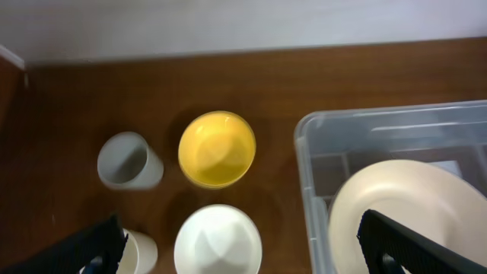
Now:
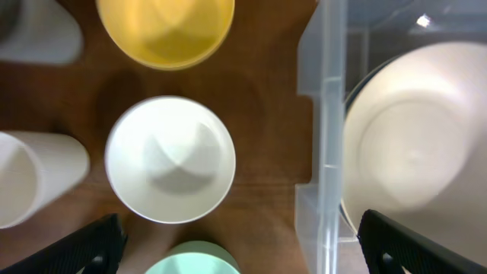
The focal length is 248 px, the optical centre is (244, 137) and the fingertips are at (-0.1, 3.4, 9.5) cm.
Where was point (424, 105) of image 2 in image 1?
[395, 201]
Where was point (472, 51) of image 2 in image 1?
[411, 164]
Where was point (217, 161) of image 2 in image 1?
[249, 253]
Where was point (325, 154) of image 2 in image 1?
[310, 231]
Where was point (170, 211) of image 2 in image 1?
out of view
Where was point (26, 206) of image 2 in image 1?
out of view
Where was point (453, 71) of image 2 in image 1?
[404, 177]
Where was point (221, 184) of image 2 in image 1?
[251, 272]
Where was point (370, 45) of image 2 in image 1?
[348, 162]
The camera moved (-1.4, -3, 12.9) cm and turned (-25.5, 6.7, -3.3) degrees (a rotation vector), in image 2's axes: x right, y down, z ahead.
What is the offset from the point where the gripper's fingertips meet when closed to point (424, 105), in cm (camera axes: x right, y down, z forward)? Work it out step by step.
Match in image 1: (395, 201)
Lens distortion: small
Without the rotation = (395, 201) rotated by (25.5, -6.7, 3.3) degrees = (355, 95)
Parallax in x = 355 - 424 = -69 px
Pixels from centre = 355 - 244 = 111 px
Depth = (focal length · move right - pixels from centre · move ahead) / parallax = (248 · (-1.4) - 111 · 12.9) / (-69) = (-347.2 - 1431.9) / (-69) = -1779.1 / (-69) = 25.8 cm
Right of the camera ≈ 18.9 cm
Down from the camera ≈ -3.4 cm
From the fingertips = (right, down, depth) - fingertips = (18.9, -3.4, 25.8) - (-0.1, 3.4, 9.5) = (19.0, -6.8, 16.3) cm
Between the fingers? no
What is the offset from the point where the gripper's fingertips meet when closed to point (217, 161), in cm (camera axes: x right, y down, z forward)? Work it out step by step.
Match in image 1: (249, 253)
Lens distortion: small
Without the rotation = (249, 253) rotated by (25.5, -6.7, 3.3) degrees = (217, 135)
Parallax in y = 135 - 161 = -26 px
Pixels from centre = 135 - 137 = -2 px
Depth = (focal length · move down - pixels from centre · move ahead) / parallax = (248 · (-3) - (-2) · 12.9) / (-26) = (-744 - (-25.8)) / (-26) = -718.2 / (-26) = 27.6 cm
Right of the camera = (x - centre x) · depth / focal length = (217 - 244) · 27.6 / 248 = -3.0 cm
Down from the camera = (y - centre y) · depth / focal length = (161 - 137) · 27.6 / 248 = 2.7 cm
From the fingertips = (right, down, depth) - fingertips = (-3.0, 2.7, 27.6) - (-0.1, 3.4, 9.5) = (-2.9, -0.7, 18.1) cm
Between the fingers? no
